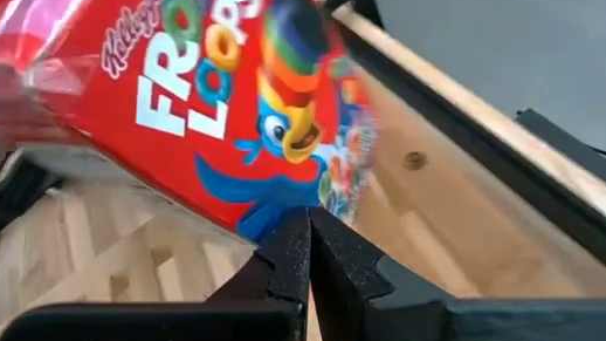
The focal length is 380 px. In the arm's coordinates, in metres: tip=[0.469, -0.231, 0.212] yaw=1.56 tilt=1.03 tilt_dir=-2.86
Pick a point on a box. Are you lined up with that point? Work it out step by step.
Box: at (209, 97)
Where the gripper would land if it went straight down: (416, 335)
Error right in the picture ≈ -0.011 m
Error up in the picture ≈ 0.020 m
Picture right, in the arm's axes = (cos(yaw), sin(yaw)) = (cos(1.56), sin(1.56)) = (0.011, 1.000)
Picture up, in the arm's axes = (-sin(yaw), cos(yaw)) = (-1.000, 0.011)
Move = error right × picture right + error up × picture up = -0.011 × (0.011, 1.000) + 0.020 × (-1.000, 0.011) = (-0.020, -0.011) m
Target = tip + move = (0.469, -0.231) + (-0.020, -0.011) = (0.449, -0.242) m
Distance to move = √((-0.020)² + (-0.011)²) = 0.023 m
Lined up (within 0.02 m)? 0.023 ≥ 0.02, so no
